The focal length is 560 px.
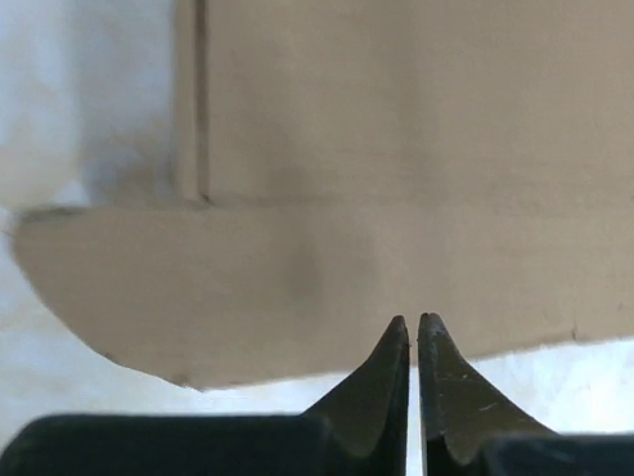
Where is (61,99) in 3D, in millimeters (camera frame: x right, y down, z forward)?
(-85, -47, 208)

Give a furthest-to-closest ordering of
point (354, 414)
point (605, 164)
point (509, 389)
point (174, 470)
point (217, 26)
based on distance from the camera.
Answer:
point (509, 389) → point (605, 164) → point (217, 26) → point (354, 414) → point (174, 470)

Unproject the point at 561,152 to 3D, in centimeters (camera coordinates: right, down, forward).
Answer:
(9.1, -3.2, 19.6)

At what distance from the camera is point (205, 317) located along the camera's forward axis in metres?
0.18

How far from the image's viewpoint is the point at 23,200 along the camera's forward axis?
0.21 metres

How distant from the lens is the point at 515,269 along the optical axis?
201mm

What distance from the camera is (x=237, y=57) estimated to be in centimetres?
16.0

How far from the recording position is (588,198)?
0.20m

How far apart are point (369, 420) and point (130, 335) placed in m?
0.12

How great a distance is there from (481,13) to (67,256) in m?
0.15

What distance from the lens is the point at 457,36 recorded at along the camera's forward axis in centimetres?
17.8

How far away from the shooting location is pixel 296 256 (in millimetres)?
177

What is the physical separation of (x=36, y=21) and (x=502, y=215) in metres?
0.17

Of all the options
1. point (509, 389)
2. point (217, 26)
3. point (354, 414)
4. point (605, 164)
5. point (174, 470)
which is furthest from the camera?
point (509, 389)

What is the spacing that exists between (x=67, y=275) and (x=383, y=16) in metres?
0.12

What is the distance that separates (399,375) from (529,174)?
0.12 meters

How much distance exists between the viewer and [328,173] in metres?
0.17

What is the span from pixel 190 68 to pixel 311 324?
8.4cm

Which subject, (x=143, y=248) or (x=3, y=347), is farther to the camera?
(x=3, y=347)

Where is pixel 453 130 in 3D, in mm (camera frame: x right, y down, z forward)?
(46, -36, 183)

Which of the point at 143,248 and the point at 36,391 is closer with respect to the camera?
the point at 143,248

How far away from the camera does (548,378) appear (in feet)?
0.95

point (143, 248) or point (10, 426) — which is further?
point (10, 426)
